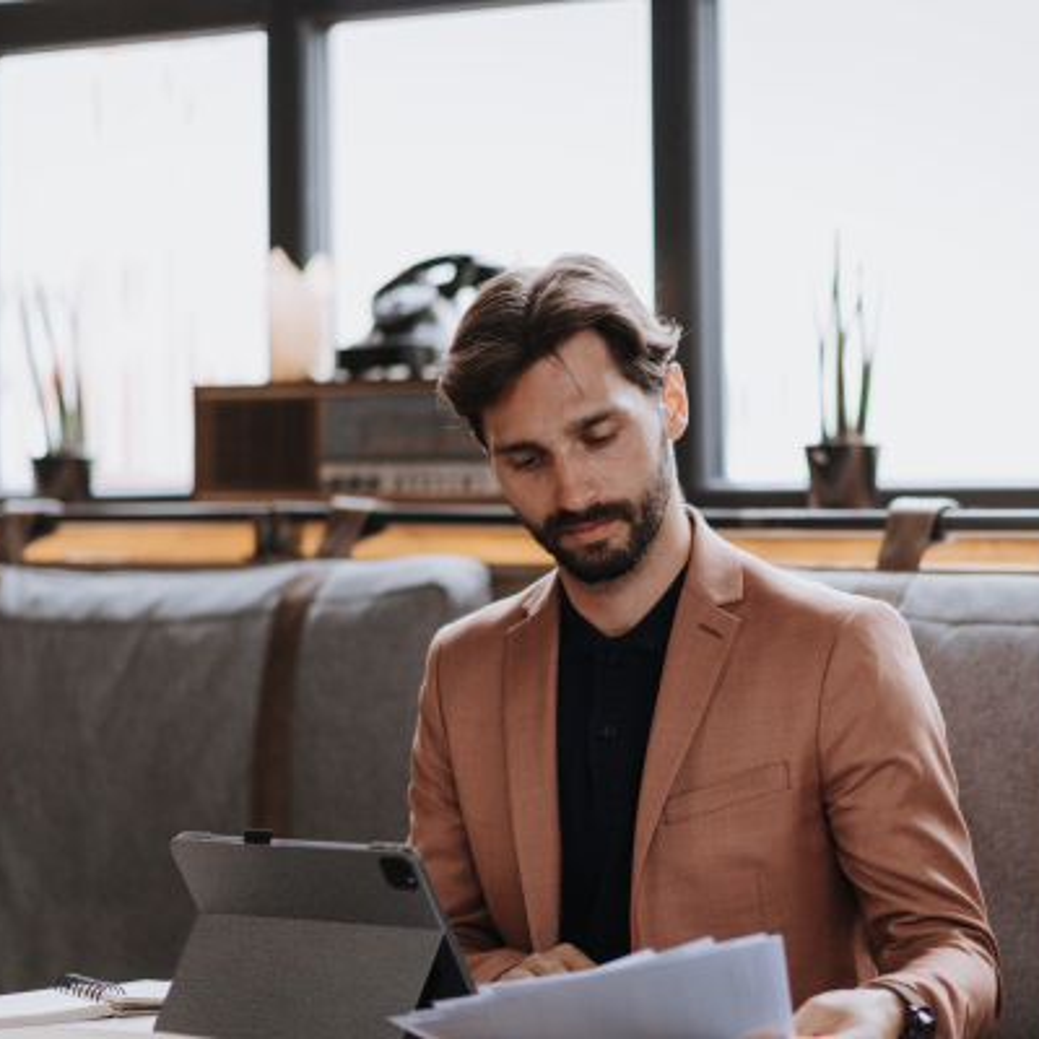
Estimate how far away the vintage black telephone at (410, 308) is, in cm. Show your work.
Edge pixels: (340, 367), (503, 269)
Actual size across the line of sight: about 39.2 cm
Size in the image = sqrt((503 - 340)^2 + (367 - 269)^2) = 190 px
Focal length: about 1400 px
Depth = focal length * actual size / size in the image = 1400 * 39.2 / 190 = 288.8 cm
